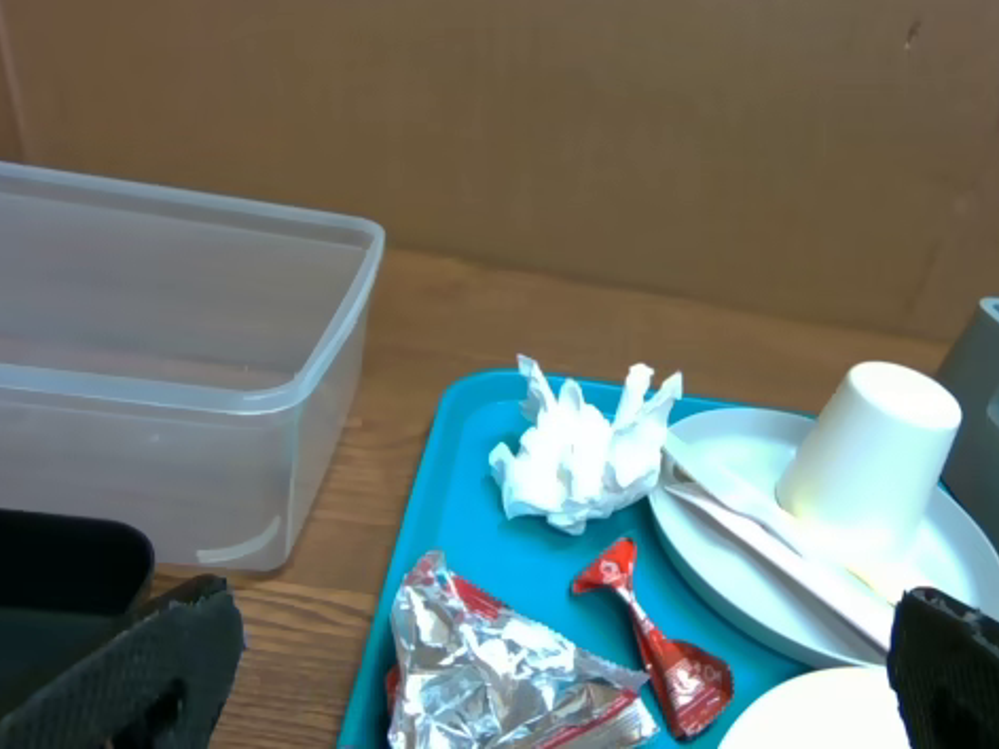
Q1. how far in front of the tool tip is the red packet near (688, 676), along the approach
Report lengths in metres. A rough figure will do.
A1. Around 0.12 m to go.

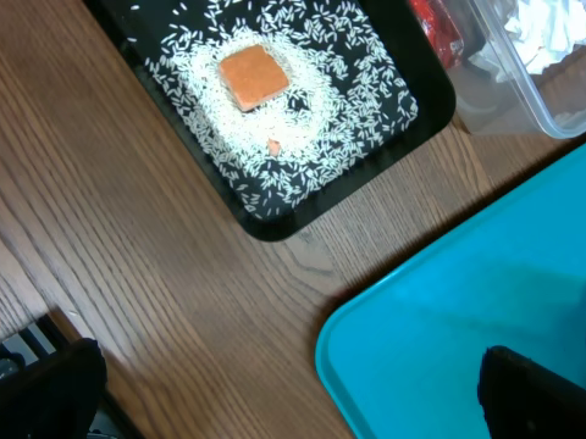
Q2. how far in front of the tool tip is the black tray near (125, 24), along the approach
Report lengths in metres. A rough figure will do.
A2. Around 0.25 m to go.

